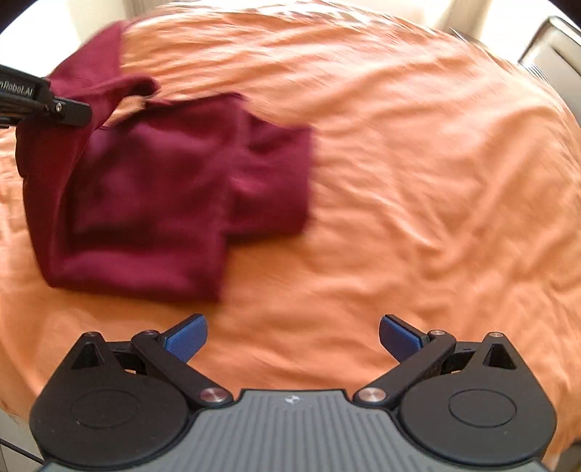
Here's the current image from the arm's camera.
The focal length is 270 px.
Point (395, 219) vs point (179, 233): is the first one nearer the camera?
No
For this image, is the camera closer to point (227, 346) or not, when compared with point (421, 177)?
Yes
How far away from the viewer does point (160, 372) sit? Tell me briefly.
I'd estimate 6.5 centimeters.
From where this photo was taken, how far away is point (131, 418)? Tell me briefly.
That's 4.3 centimeters.
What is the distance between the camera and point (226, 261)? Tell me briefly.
Its depth is about 24.8 centimeters.
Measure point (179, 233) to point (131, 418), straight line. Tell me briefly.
Roughly 21.5 centimeters in a straight line.
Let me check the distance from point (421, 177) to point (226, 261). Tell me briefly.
The distance is about 25.4 centimeters.
